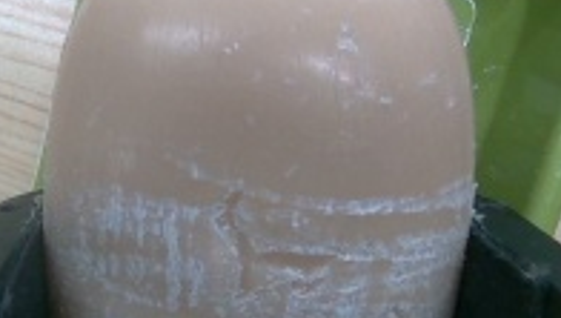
How far are point (439, 296) and point (353, 104) from each other in inches? Answer in JSON.
=> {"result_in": 1.1}
How distant is point (90, 244) from point (201, 181) in inches? Answer in JSON.
=> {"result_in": 0.7}
Please compute the straight-line distance between point (78, 104) and point (118, 161). (Unit: inches) Answer in JSON.
=> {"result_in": 0.4}
Tell me how far into the scene point (201, 181) sits, measured from the camera. (Unit: inches) Answer in JSON.
=> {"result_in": 2.7}
How far is point (276, 199) from where the picture was taken in inches? Answer in JSON.
=> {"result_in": 2.7}
the depth at point (78, 104) in inches? Answer in JSON.
=> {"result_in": 2.8}
Please tell me the depth of point (353, 104) as seen from the camera. (Unit: inches) Answer in JSON.
=> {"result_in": 2.7}
